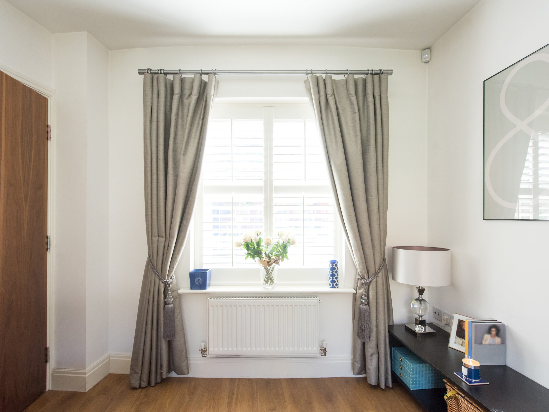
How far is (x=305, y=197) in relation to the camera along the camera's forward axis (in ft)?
8.02

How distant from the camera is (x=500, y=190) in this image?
1610mm

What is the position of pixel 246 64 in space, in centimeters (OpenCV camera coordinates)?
(-23, -118, 235)

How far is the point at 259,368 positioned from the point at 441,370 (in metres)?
1.34

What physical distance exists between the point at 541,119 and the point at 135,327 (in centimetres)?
302

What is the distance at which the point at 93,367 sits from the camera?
86.6 inches

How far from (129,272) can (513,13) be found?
10.4ft

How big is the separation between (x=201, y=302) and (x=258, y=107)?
1.73 metres

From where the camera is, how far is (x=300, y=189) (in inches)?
96.5

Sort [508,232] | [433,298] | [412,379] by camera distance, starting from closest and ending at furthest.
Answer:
[508,232] → [412,379] → [433,298]

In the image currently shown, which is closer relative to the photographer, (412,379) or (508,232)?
(508,232)

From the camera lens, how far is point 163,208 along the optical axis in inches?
87.0

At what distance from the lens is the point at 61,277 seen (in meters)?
2.19

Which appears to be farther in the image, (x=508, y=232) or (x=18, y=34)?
(x=18, y=34)

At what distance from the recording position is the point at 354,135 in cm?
217

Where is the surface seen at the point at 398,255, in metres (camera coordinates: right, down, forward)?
(0.90, 0.36, 2.00)

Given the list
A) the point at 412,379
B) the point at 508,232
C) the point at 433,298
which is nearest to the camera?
the point at 508,232

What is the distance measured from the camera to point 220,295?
7.57 ft

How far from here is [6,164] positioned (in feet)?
6.04

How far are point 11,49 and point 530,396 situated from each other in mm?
3575

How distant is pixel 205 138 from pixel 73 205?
1117mm

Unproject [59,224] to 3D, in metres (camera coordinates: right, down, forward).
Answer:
(-1.63, 0.14, 2.20)
